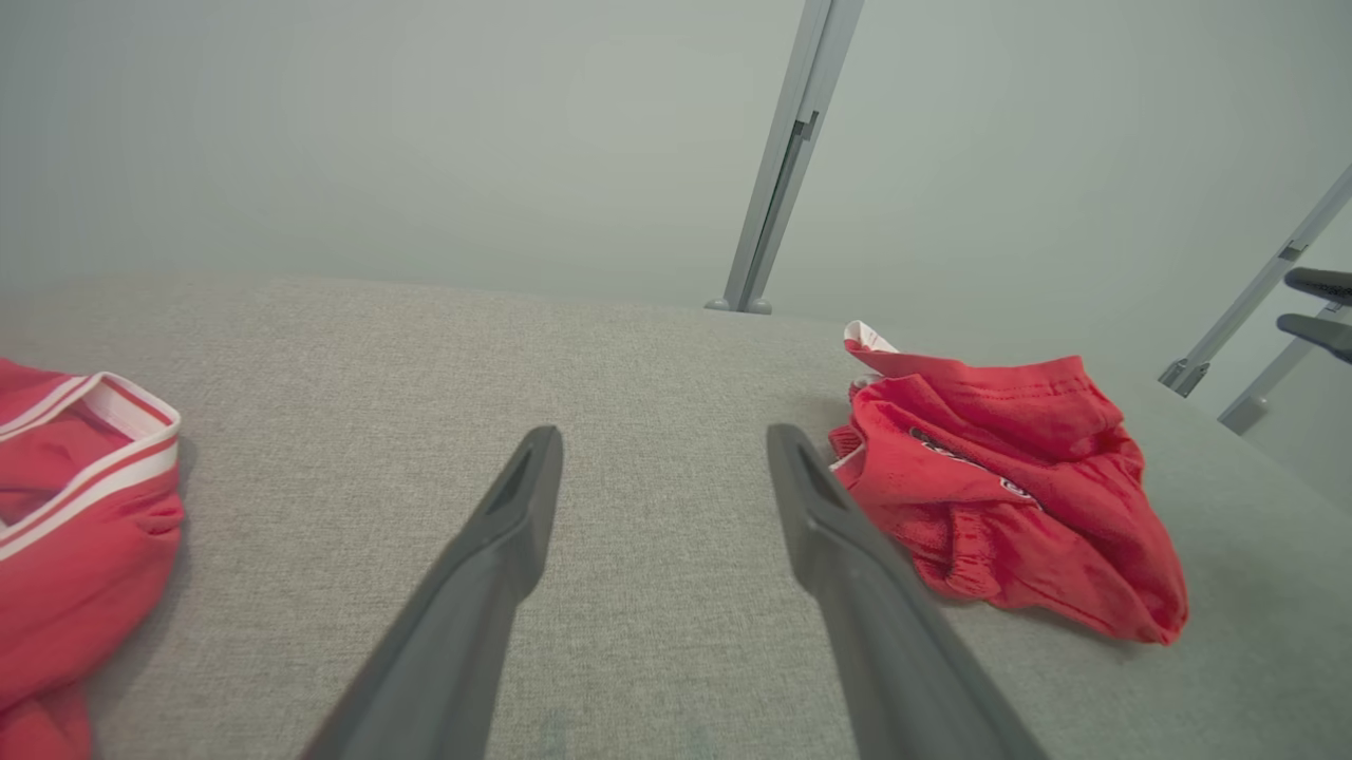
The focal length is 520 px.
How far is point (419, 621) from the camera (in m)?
0.063
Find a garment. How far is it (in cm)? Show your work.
Pixel: (993, 462)
Edges: (840, 456), (1150, 505)
Apparent span = √((1150 - 840)² + (505 - 456)²) = 314 px
Real span ≈ 13.7 cm
Depth = focal length · real span / apparent span = 520 · 13.7 / 314 = 22.7 cm
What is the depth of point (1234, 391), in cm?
104.1
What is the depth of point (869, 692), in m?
0.061
